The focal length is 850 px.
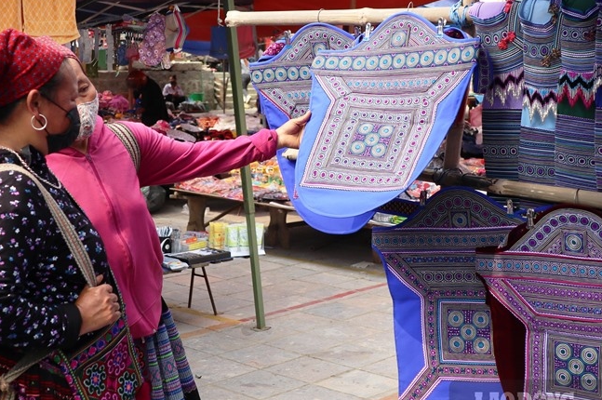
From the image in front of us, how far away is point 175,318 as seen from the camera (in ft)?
20.0

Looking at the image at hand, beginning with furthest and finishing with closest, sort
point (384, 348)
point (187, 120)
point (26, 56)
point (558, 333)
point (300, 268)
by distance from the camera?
point (187, 120), point (300, 268), point (384, 348), point (558, 333), point (26, 56)

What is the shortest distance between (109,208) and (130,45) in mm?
5781

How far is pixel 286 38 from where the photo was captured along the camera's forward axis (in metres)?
2.87

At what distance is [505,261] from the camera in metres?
2.42

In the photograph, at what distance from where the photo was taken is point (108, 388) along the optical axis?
2.14 metres

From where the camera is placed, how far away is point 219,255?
6021 millimetres

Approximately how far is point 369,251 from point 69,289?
6.27 meters

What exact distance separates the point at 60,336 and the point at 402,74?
1.20 meters

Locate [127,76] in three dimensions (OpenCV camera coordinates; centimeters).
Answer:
(-256, -182, 1258)

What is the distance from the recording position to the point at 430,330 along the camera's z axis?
8.66ft

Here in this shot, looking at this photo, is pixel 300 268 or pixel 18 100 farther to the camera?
pixel 300 268

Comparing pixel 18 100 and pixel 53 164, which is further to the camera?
pixel 53 164

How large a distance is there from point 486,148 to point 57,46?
1.24 m

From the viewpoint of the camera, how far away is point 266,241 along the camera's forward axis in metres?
8.69

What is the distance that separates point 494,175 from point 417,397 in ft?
2.42

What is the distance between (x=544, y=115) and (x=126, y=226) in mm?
1205

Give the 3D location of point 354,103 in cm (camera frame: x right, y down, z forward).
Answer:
(16, -29, 253)

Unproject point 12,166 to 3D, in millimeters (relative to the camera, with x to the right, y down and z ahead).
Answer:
(-658, -75, 1936)

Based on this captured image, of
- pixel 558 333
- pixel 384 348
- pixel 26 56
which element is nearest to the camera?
pixel 26 56

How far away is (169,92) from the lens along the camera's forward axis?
1425 centimetres

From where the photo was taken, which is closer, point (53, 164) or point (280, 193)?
point (53, 164)

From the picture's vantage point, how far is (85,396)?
206 cm
